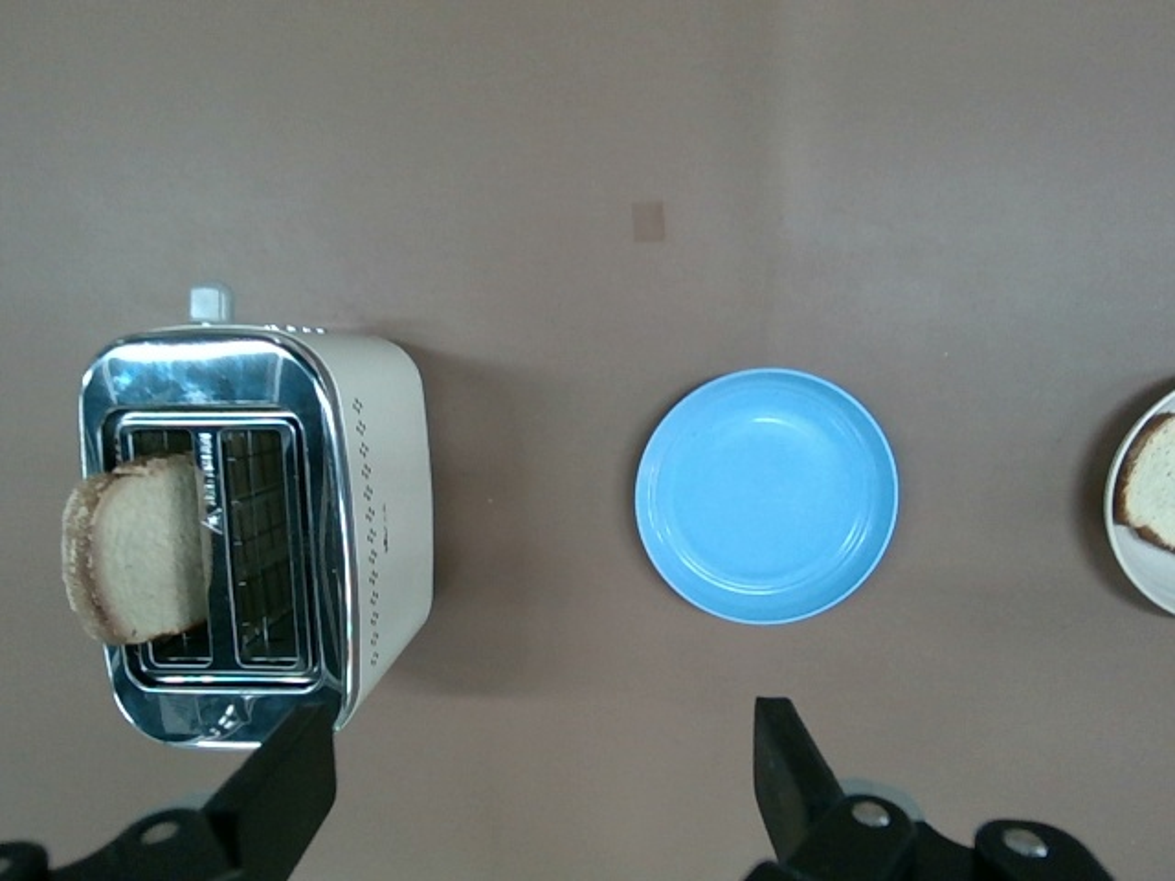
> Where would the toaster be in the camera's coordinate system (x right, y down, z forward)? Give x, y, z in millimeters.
[-161, -15, 389]
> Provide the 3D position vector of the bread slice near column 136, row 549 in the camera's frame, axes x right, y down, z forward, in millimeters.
[-244, 54, 377]
